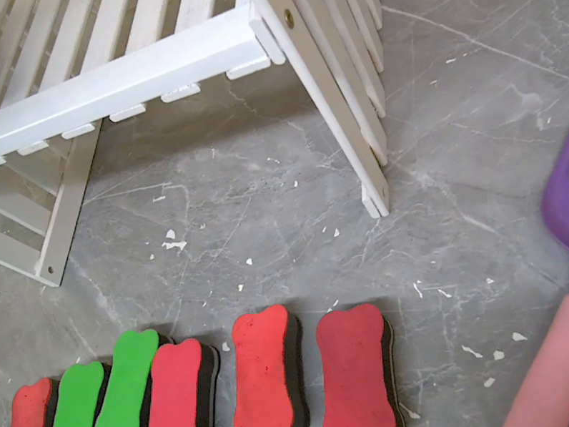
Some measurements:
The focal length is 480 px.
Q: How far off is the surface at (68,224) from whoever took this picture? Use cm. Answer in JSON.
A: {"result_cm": 42.4}
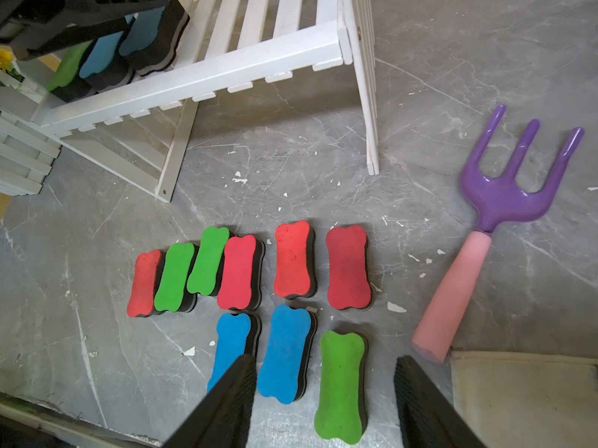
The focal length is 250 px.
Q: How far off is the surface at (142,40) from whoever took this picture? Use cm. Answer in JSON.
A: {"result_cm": 21.5}
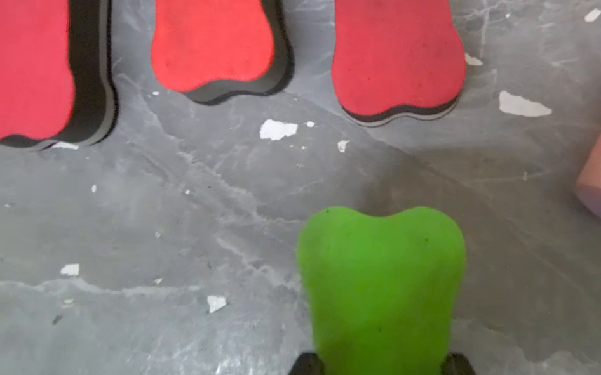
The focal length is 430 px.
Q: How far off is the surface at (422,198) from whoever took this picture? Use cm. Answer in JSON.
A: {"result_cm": 13.2}
